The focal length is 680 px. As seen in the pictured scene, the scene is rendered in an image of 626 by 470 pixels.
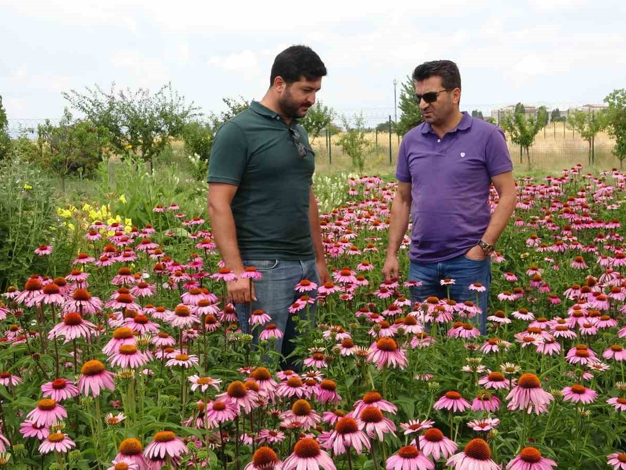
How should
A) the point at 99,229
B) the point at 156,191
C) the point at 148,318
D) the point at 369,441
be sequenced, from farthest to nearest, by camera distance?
the point at 156,191, the point at 99,229, the point at 148,318, the point at 369,441

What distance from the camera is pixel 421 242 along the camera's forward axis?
3.93 metres

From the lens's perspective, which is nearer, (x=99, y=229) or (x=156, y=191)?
(x=99, y=229)

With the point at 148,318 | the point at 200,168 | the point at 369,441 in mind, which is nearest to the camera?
the point at 369,441

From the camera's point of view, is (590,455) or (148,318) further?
(148,318)

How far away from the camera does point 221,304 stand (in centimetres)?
419

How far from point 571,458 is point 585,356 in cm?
45

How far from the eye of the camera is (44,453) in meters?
2.03

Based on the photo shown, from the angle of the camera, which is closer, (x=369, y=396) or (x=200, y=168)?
(x=369, y=396)

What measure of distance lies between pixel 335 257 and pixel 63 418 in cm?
316

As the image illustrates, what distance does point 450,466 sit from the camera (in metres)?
2.01

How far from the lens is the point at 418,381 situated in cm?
286

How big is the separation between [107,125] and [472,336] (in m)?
20.3

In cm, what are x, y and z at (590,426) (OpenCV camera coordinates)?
(113, 78, 274)

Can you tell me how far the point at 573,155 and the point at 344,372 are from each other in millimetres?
37401

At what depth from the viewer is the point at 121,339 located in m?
2.29

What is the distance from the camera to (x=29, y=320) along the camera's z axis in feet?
13.8

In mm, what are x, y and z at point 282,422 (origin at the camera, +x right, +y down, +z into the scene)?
(-97, 596, 2147)

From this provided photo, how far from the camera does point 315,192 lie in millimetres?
10836

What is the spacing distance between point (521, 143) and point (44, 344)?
29377 millimetres

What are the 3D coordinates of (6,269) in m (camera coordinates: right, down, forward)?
(-2.57, 0.29, 5.69)

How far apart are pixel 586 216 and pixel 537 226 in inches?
19.9

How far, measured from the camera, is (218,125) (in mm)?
22014
